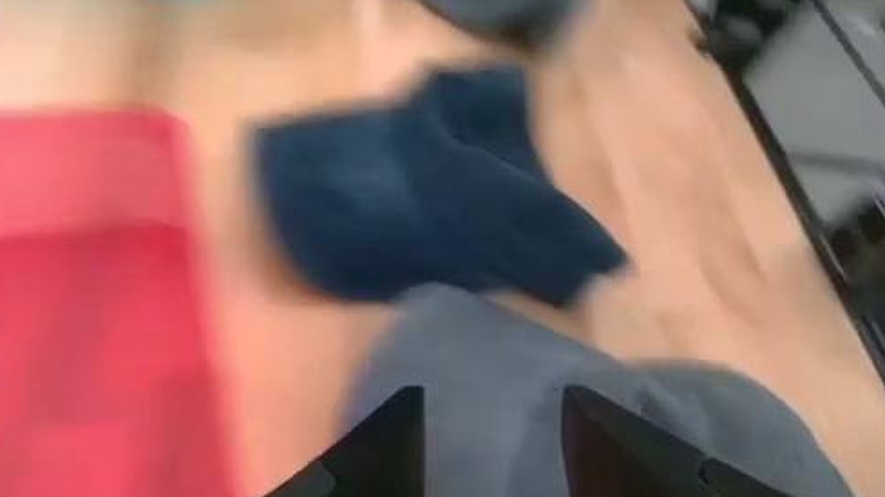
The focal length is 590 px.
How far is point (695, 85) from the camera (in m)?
0.507
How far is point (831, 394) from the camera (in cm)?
35.7
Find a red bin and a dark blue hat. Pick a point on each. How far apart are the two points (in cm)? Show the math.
Red bin: pixel (22, 309), depth ≈ 26.7 cm
Dark blue hat: pixel (429, 190), depth ≈ 30.8 cm
Offset across the image ≈ 19.7 cm
Depth offset = 30.8 - 26.7 = 4.1 cm
Straight-line distance = sqrt(offset across the image^2 + depth offset^2) = sqrt(19.7^2 + 4.1^2) = 20.1 cm
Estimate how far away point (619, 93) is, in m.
0.473
